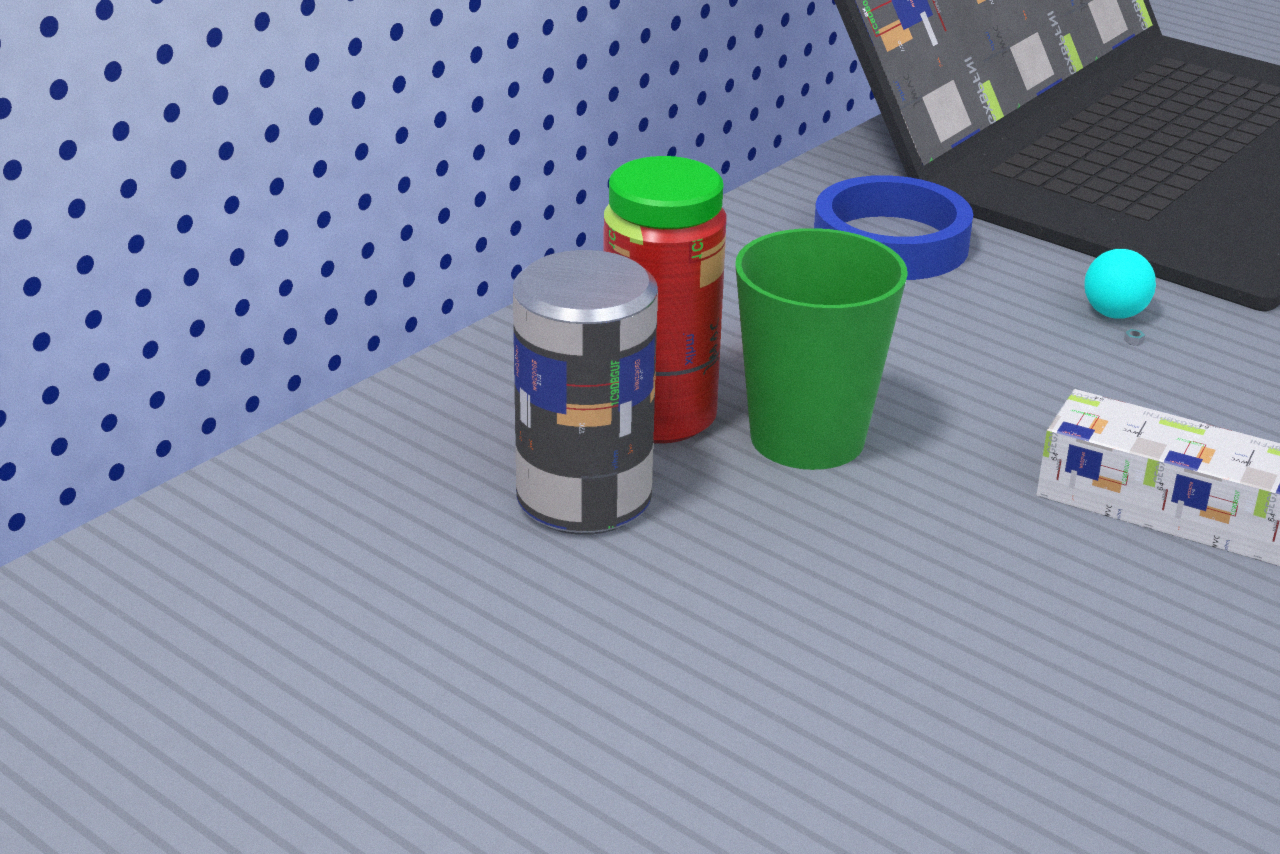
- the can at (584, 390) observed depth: 86.0 centimetres
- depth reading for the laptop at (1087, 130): 129.9 centimetres
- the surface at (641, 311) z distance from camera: 85.3 centimetres
